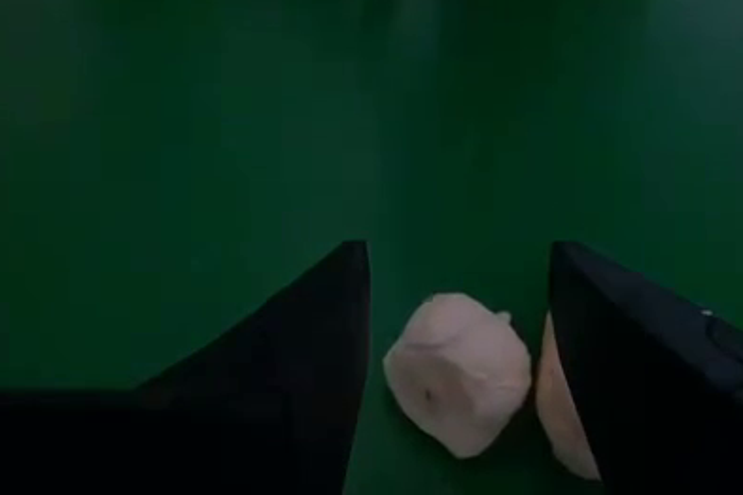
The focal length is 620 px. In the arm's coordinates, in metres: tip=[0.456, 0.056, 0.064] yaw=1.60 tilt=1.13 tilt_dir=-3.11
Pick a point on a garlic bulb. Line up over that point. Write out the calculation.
Garlic bulb: pixel (456, 373)
Spot straight below the gripper: (456, 372)
Gap right in the picture ≈ 0.000 m
Gap up in the picture ≈ 0.000 m
Picture right, in the arm's axes = (cos(yaw), sin(yaw)) = (cos(1.60), sin(1.60)) = (-0.029, 1.000)
Picture up, in the arm's axes = (-sin(yaw), cos(yaw)) = (-1.000, -0.029)
Move = gap right × picture right + gap up × picture up = 0.000 × (-0.029, 1.000) + 0.000 × (-1.000, -0.029) = (0.000, 0.000) m
New position = tip + move = (0.456, 0.056) + (0.000, 0.000) = (0.456, 0.056) m
Length of the move = √(0.000² + 0.000²) = 0.000 m
Already lined up (within 0.02 m)? 0.000 < 0.02, so yes
